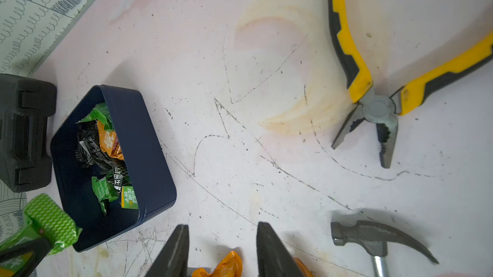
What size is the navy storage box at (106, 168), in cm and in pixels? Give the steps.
Actual size ~ 20.9 cm
Endpoints: (82, 99), (128, 229)
Apparent size = sqrt((128 - 82)**2 + (229 - 99)**2) = 138 px
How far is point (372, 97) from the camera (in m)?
0.15
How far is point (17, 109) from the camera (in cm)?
39.0
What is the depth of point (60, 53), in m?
0.43
